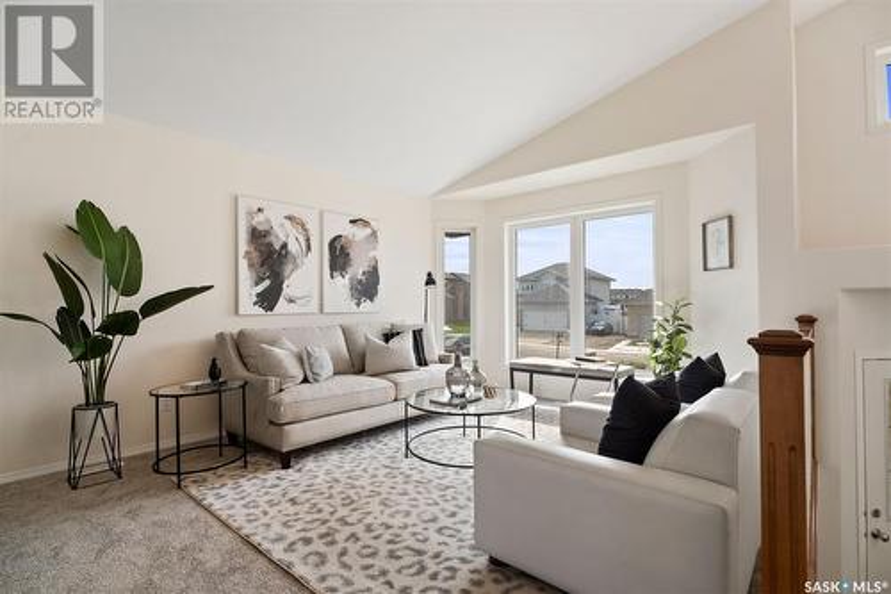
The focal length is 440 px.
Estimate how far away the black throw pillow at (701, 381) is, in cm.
260.0
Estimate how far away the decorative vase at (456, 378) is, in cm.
348.2
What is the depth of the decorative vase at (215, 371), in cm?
328.7
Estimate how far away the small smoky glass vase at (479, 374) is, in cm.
355.1
